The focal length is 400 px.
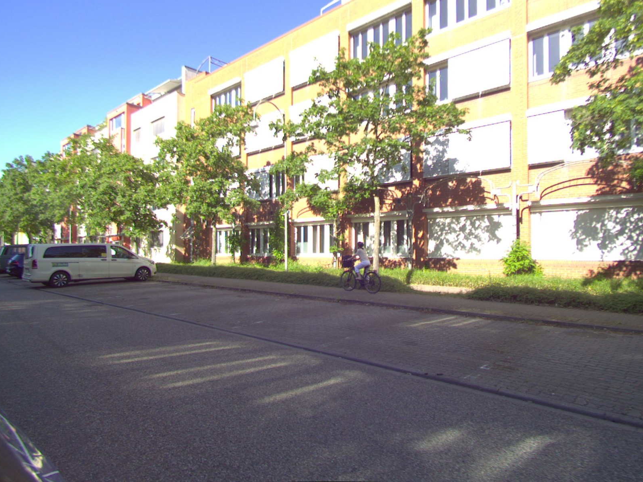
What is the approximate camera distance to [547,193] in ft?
50.0

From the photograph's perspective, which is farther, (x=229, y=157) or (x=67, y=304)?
(x=229, y=157)

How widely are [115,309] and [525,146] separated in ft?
51.2

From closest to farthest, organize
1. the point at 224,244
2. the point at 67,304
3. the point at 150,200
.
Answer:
the point at 67,304 → the point at 150,200 → the point at 224,244

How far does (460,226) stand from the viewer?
17.9m

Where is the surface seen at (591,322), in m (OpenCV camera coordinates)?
(5.34, 1.56, 7.73)

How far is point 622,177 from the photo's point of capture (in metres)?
13.7

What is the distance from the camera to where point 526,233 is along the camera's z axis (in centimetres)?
1566

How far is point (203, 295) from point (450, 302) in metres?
8.19

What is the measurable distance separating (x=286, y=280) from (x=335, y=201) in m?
6.52

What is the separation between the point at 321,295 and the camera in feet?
42.1

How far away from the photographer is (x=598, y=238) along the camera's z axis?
14.3m

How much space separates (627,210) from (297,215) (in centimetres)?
1648

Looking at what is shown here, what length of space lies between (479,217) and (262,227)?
48.4 ft

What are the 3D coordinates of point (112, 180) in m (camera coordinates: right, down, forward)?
(-13.95, -3.96, 27.39)

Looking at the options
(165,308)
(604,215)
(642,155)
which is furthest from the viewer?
(604,215)

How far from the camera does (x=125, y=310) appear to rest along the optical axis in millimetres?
11039

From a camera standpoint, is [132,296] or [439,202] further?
[439,202]

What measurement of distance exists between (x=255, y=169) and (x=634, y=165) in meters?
21.2

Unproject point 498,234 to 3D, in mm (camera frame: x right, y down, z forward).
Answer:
(7506, -253, 16760)

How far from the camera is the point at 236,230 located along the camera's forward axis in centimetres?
2930

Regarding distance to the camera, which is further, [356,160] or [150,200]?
[150,200]

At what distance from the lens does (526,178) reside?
15697 mm
